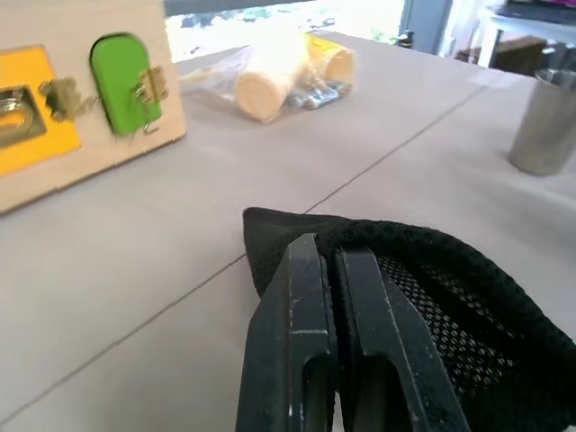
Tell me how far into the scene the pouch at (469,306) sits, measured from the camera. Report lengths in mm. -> 96 millimetres
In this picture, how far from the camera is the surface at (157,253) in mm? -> 228 millimetres
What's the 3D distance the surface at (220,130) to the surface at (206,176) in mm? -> 88 millimetres
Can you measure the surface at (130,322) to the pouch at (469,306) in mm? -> 165 millimetres
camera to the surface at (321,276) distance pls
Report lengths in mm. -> 70 millimetres
